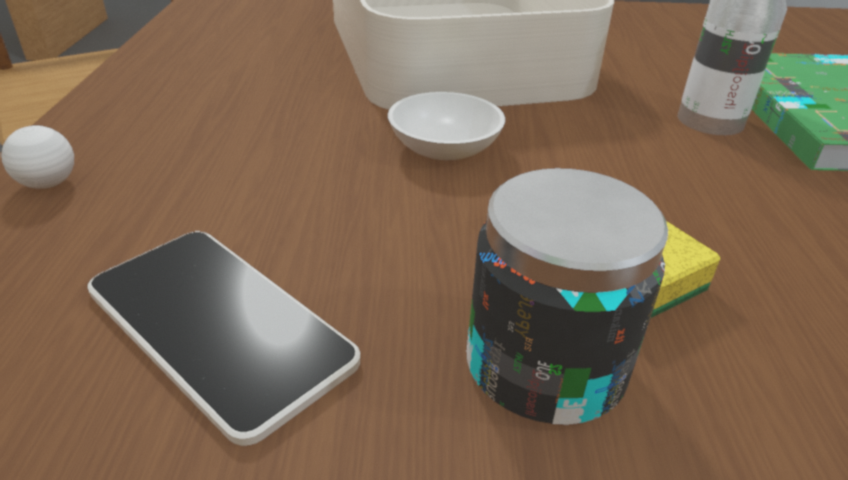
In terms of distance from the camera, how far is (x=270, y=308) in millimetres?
342

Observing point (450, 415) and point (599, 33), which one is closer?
point (450, 415)

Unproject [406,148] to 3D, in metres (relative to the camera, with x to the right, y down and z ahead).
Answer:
(-0.014, -0.073, 0.508)

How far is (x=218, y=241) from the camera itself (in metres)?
0.402

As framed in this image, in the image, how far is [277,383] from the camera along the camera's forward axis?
0.300 metres

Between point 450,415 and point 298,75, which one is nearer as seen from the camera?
point 450,415

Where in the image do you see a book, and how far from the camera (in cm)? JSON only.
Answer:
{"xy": [807, 107], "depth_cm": 53.8}

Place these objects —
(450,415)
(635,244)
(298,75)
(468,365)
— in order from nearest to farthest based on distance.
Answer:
1. (635,244)
2. (450,415)
3. (468,365)
4. (298,75)

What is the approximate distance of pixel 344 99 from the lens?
1.905 feet

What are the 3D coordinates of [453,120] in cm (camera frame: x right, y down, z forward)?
(2.5, -10.0, 53.1)

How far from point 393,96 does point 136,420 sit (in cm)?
35.4

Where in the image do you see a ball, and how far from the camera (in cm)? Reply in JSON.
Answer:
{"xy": [37, 157], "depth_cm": 41.9}

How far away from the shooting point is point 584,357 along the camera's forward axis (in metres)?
0.263

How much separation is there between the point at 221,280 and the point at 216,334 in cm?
4.3

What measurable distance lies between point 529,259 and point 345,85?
0.409 metres

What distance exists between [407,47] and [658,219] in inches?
12.75

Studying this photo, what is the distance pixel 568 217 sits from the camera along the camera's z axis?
0.264 metres

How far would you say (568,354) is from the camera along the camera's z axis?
10.30 inches

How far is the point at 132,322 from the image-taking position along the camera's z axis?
33.0 cm
